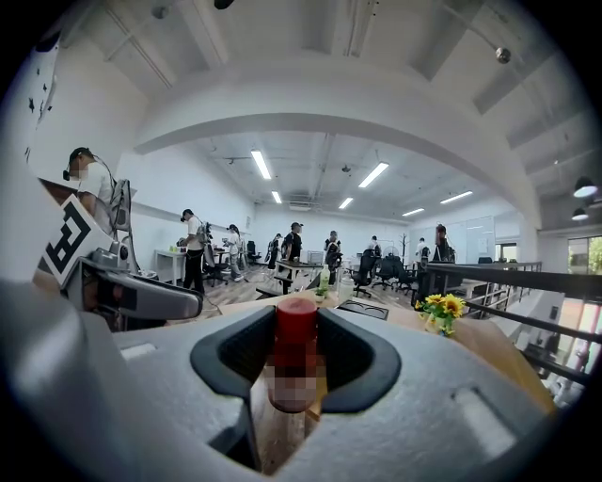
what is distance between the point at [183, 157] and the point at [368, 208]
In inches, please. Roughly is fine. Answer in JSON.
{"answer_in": 241}
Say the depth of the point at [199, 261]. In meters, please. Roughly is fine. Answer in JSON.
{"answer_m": 2.23}
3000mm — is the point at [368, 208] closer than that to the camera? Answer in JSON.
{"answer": false}
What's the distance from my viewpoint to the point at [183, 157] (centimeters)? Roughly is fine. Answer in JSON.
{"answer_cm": 221}
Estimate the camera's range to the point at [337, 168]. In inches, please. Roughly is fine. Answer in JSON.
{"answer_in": 149}
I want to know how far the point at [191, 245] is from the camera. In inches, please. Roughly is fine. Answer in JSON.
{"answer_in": 82}
